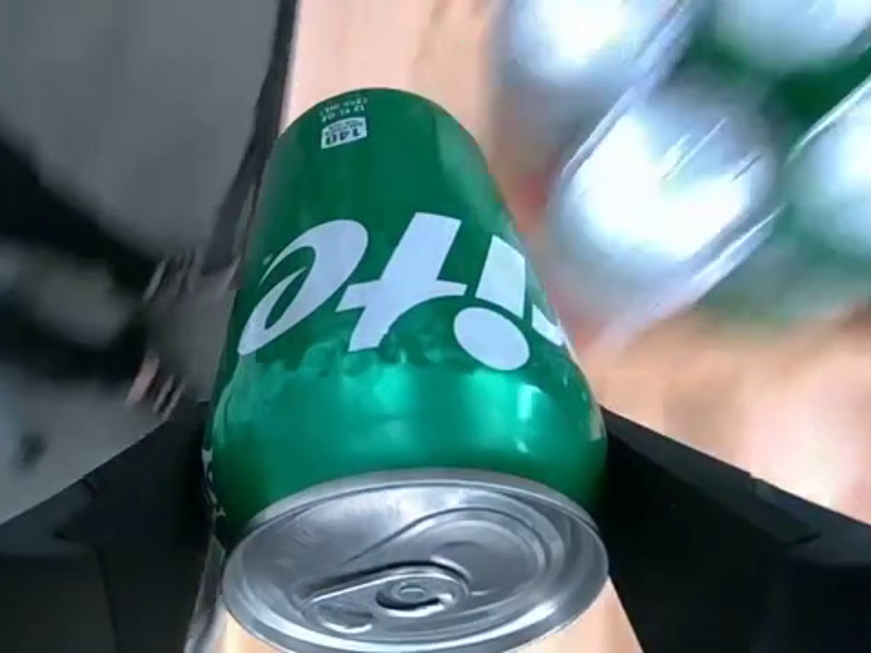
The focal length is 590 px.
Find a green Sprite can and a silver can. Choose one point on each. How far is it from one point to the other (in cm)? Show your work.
Green Sprite can: pixel (405, 452), depth ≈ 7.4 cm
Silver can: pixel (481, 550), depth ≈ 8.2 cm
Offset in the image plane ≈ 1.9 cm
Depth offset = 8.2 - 7.4 = 0.8 cm
Straight-line distance = sqrt(offset in the image plane^2 + depth offset^2) = sqrt(1.9^2 + 0.8^2) = 2.1 cm
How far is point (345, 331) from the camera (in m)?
0.085
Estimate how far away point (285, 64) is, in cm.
54.1
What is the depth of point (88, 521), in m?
0.063
